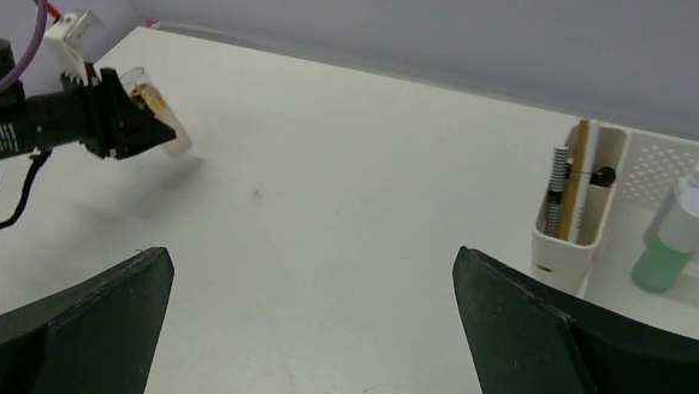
My fingers vs the white box @ (x=573, y=252): how far apart, left to right (inches)? Use signs: + is right.
Answer:
7.3
would 7 inches of forward travel leave the gripper short of the white box @ (x=573, y=252)
Yes or no?
Answer:
No
from the fingertips, is the green bottle @ (x=661, y=260) under 30 inches away
Yes or no?
Answer:
Yes
